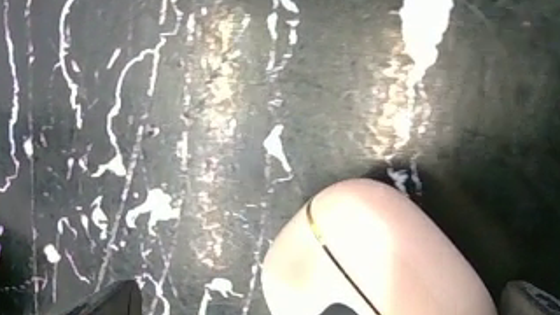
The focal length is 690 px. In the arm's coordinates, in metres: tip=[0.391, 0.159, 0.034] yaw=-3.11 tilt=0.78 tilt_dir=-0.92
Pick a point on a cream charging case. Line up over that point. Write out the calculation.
Cream charging case: pixel (377, 300)
Going straight down, the gripper lands at: (315, 292)
Gap right in the picture ≈ 0.017 m
Gap up in the picture ≈ 0.003 m
Picture right, in the arm's axes = (cos(yaw), sin(yaw)) = (cos(-3.11), sin(-3.11)) = (-1.000, -0.032)
Picture up, in the arm's axes = (-sin(yaw), cos(yaw)) = (0.032, -1.000)
Move = gap right · picture right + gap up · picture up = 0.017 · (-1.000, -0.032) + 0.003 · (0.032, -1.000) = (-0.017, -0.004) m
Target = tip + move = (0.391, 0.159) + (-0.017, -0.004) = (0.374, 0.155) m
Length of the move = √((-0.017)² + (-0.004)²) = 0.017 m
Lined up before moving (within 0.02 m)? 0.017 < 0.02, so yes
